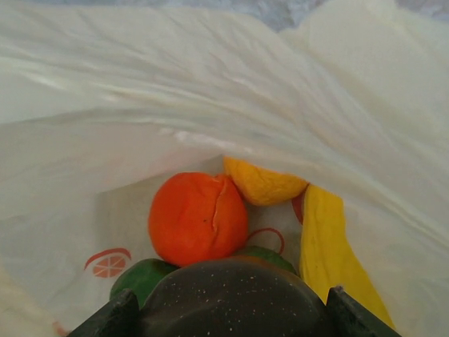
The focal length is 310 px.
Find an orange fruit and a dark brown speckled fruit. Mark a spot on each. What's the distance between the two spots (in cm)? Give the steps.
Orange fruit: pixel (197, 216), depth: about 20.1 cm
Dark brown speckled fruit: pixel (234, 316), depth: about 7.5 cm
Difference in the image plane: about 2.5 cm
Depth difference = 20.1 - 7.5 = 12.6 cm
Total distance = sqrt(difference in the image plane^2 + depth difference^2) = sqrt(2.5^2 + 12.6^2) = 12.8 cm
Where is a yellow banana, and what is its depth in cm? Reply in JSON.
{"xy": [330, 247], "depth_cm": 20.0}
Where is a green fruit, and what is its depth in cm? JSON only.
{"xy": [138, 280], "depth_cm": 20.4}
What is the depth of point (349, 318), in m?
0.08
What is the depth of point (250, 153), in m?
0.29
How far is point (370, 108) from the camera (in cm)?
27.2
